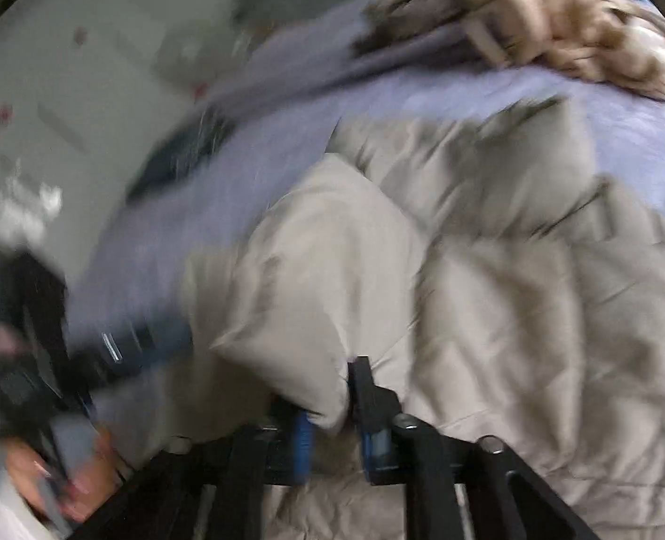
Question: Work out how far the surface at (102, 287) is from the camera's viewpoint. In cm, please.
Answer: 55cm.

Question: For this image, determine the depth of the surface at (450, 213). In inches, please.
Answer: 7in.

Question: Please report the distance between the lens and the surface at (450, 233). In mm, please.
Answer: 186mm.

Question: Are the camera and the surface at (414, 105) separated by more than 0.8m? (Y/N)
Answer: N.

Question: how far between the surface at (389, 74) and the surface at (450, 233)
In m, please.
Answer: 0.39m.

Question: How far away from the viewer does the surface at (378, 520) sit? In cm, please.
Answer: 11cm.

